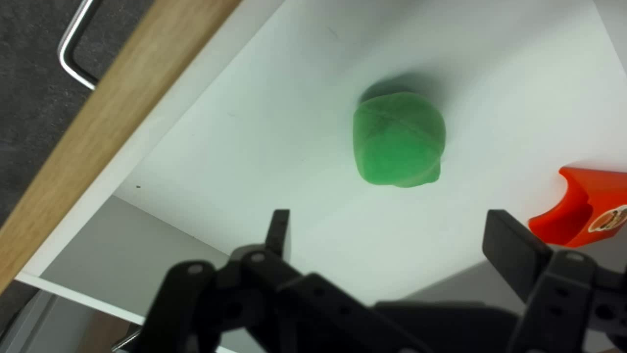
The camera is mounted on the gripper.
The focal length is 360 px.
[INFO] the pear @ (399,140) depth value (inches): 8.8
[INFO] grip width for the pear @ (399,140) (inches): 2.4
